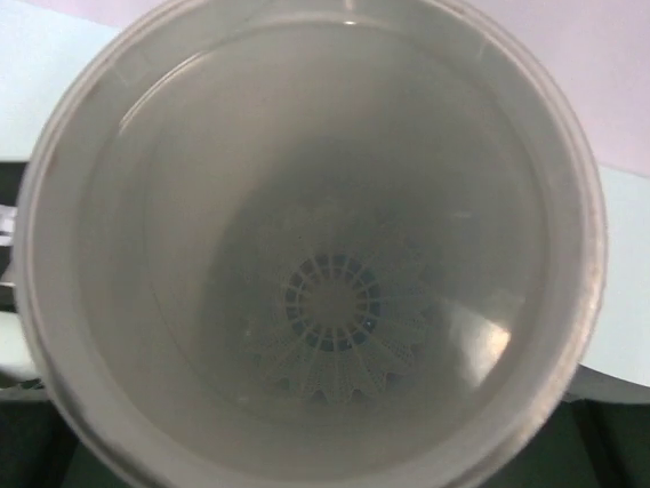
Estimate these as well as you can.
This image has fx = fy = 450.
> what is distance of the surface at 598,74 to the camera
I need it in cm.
47.6 centimetres
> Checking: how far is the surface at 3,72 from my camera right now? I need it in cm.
60.1 centimetres
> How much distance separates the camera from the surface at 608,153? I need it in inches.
22.5 inches
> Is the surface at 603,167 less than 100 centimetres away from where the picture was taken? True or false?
true
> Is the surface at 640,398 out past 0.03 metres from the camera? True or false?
true
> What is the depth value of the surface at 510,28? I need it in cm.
46.1 centimetres
